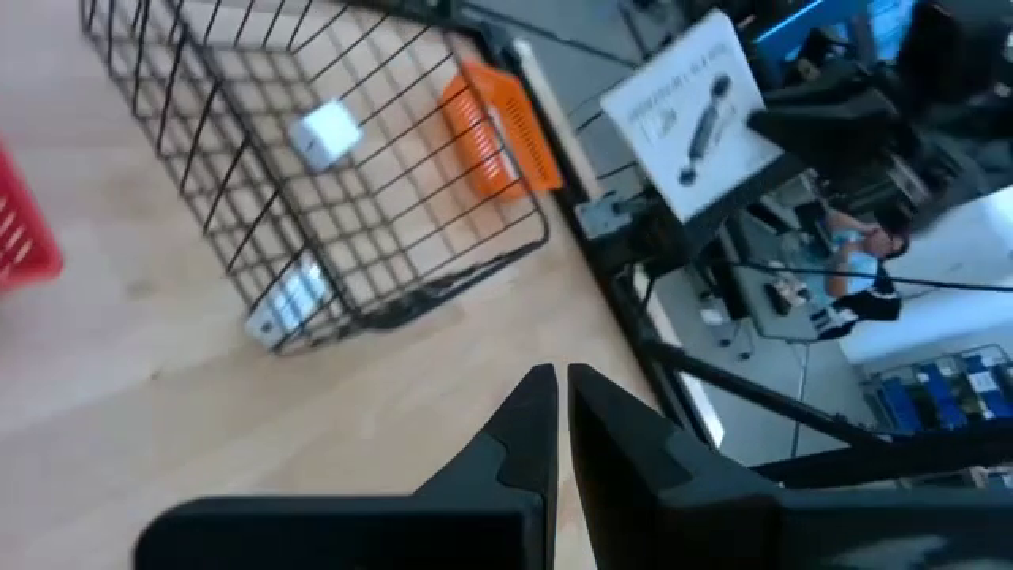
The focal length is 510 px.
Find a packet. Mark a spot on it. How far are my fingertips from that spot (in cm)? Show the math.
Where the fingertips would meet: pixel (558, 380), depth ≈ 11.0 cm
Packet: pixel (697, 117), depth ≈ 32.0 cm
Ahead = object depth − fingertip depth = 32.0 − 11.0 = 21.0 cm
Right of the fingertips ≈ 10.7 cm
Down from the fingertips ≈ -12.7 cm
Distance = √(ahead² + right² + down²) = √(21.0² + 10.7² + (-12.7)²) = 26.8 cm
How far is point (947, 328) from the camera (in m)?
4.512
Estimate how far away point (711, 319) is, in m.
3.511
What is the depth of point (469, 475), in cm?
6.1
